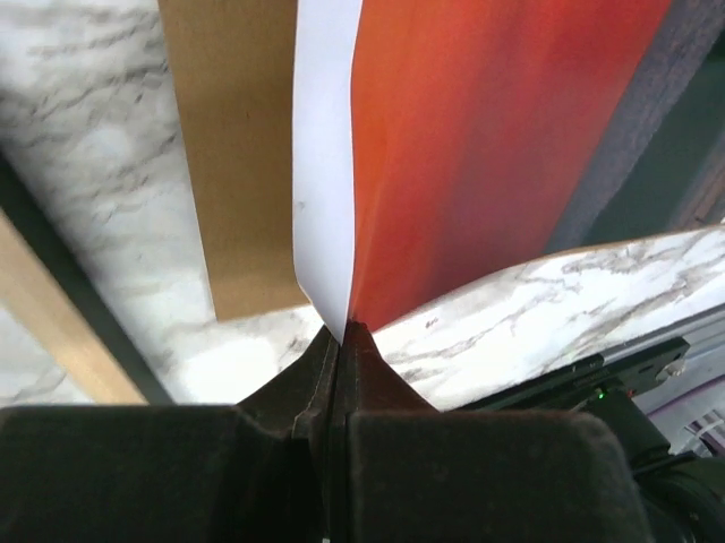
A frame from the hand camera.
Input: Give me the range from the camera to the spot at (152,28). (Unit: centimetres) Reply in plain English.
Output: Depth: 10.8 cm.
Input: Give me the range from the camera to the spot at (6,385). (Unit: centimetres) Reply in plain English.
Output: Depth: 16.3 cm.
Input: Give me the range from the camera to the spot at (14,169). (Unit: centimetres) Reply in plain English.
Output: Depth: 11.6 cm.
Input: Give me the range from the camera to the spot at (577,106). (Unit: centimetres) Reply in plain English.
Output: Depth: 16.9 cm.
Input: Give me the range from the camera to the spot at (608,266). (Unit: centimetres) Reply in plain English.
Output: Depth: 25.8 cm.
